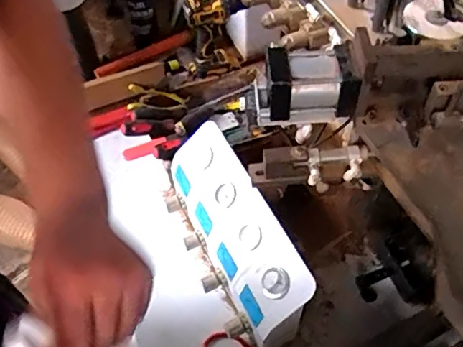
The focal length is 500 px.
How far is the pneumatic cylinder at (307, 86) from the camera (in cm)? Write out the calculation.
Edge pixels: (253, 88), (361, 88)
True size ≈ 15.1 cm
Size in pixels = 361 - 253 = 108 px
Distance from the camera = focal length * true size / size in pixels = 500 * 15.1 / 108 = 69.9 cm
